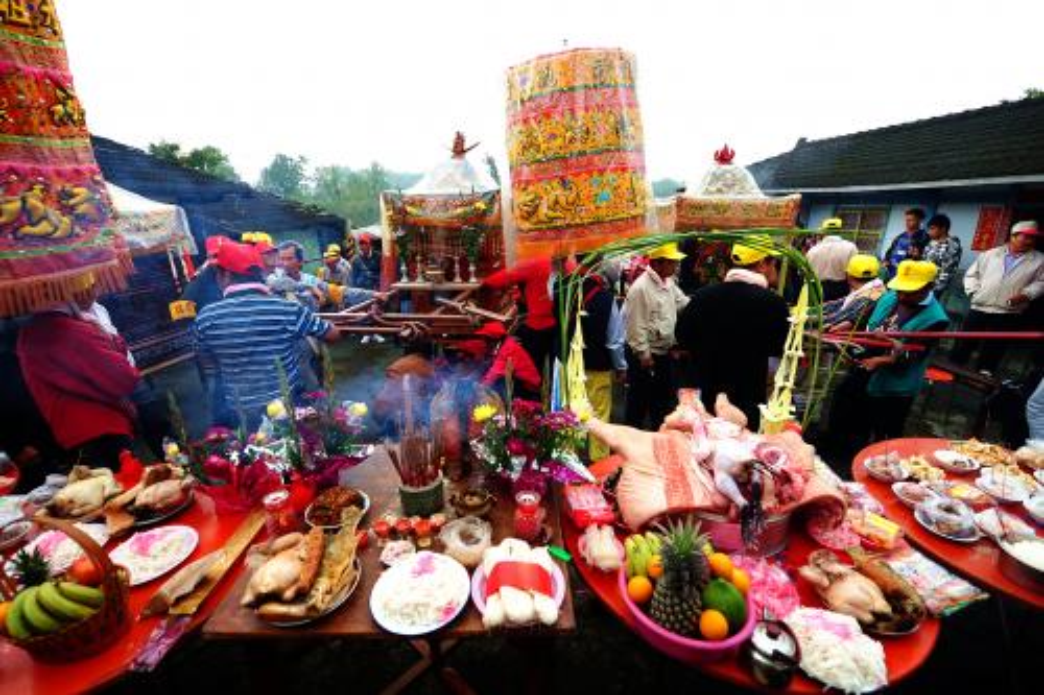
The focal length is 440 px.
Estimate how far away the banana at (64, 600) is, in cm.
178.3
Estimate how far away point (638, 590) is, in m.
2.03
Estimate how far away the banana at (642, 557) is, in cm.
215.8
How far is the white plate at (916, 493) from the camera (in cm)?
303.3
